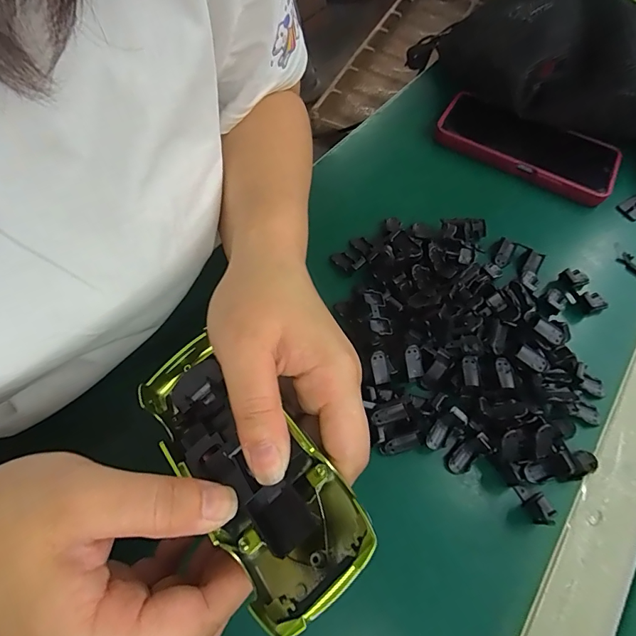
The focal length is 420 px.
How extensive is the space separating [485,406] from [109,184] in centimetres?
25.3

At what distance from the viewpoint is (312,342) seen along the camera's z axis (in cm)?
18.1

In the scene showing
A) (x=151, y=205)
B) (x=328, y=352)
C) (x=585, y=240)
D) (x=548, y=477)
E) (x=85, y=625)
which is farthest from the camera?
(x=585, y=240)

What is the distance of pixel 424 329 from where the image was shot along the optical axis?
296mm

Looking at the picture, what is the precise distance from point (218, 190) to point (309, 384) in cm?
15.1

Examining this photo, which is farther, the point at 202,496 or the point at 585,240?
the point at 585,240

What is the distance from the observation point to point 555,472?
0.878 ft

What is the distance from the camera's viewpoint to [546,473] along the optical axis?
10.56 inches

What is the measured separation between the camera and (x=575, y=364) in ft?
0.97

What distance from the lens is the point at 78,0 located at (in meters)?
0.15

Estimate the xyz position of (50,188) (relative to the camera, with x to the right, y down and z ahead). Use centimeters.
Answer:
(-12.1, -5.9, 18.4)

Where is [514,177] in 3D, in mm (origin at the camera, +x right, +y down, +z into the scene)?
(185, -134, 405)

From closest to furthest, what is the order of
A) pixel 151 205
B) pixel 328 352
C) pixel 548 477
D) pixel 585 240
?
pixel 328 352 < pixel 151 205 < pixel 548 477 < pixel 585 240

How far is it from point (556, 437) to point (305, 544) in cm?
18.2

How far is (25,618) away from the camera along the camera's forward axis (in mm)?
131

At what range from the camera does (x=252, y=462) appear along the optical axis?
0.17m

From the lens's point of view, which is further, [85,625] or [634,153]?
[634,153]

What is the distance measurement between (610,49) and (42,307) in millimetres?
499

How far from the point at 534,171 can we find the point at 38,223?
397mm

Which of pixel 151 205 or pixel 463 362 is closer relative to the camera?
pixel 151 205

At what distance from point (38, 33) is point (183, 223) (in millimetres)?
108

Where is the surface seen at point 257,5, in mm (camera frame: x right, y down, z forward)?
(-34, -177, 232)

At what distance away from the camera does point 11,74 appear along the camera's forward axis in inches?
5.79
